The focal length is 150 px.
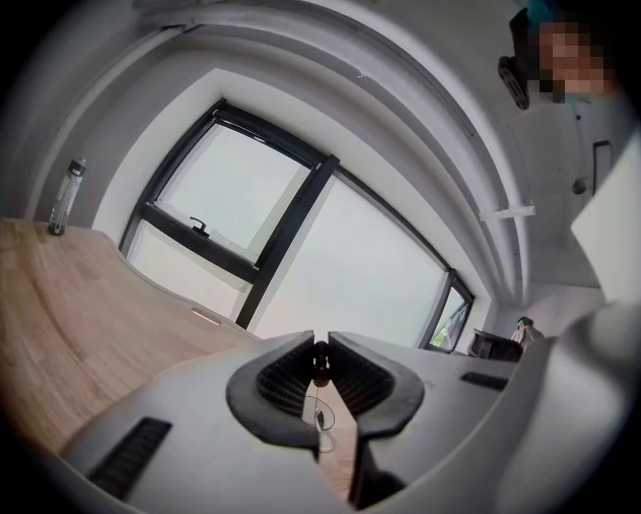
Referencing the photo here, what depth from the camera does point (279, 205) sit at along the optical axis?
0.905 metres

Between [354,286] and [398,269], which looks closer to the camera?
[354,286]

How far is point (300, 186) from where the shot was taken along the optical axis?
34.81 inches

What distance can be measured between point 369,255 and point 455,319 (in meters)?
1.881

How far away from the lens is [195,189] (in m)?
0.738

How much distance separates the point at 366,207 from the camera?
1102 mm

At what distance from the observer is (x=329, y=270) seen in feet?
3.339

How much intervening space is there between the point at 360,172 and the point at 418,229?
27.25 inches

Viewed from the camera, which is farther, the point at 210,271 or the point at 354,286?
the point at 354,286

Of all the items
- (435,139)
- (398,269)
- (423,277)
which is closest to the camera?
(435,139)

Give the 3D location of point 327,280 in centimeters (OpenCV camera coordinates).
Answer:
(4.4, 16.0, 101.5)

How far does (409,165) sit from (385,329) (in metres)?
1.258

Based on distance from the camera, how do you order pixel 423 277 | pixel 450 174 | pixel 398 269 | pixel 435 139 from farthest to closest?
pixel 423 277
pixel 398 269
pixel 450 174
pixel 435 139

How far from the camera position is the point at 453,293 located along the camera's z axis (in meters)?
1.609

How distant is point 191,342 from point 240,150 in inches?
41.58

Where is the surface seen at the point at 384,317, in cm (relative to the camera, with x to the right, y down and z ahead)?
(53.7, 50.4, 117.6)

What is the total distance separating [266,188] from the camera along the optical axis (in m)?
0.875

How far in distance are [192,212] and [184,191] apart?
0.158 meters

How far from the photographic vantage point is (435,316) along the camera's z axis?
130.9 cm

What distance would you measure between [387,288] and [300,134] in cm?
129.7

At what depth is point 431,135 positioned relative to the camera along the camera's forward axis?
2.054ft

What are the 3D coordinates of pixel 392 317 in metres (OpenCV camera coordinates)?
(0.615, 0.520, 1.201)
